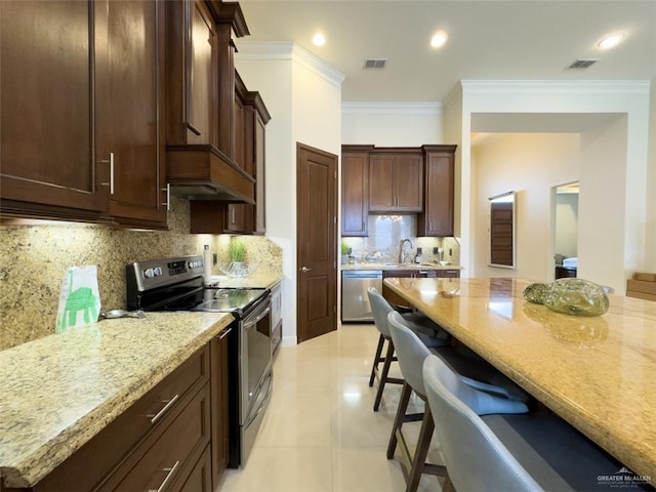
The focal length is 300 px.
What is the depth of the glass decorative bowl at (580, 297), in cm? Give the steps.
Edges: (544, 293), (609, 301)
Physical span ≈ 30.5 cm
Span in the image = √((609 − 544)² + (301 − 293)²) = 65 px
Distance from the camera = focal length × physical span / span in the image = 300 × 30.5 / 65 = 140.8 cm
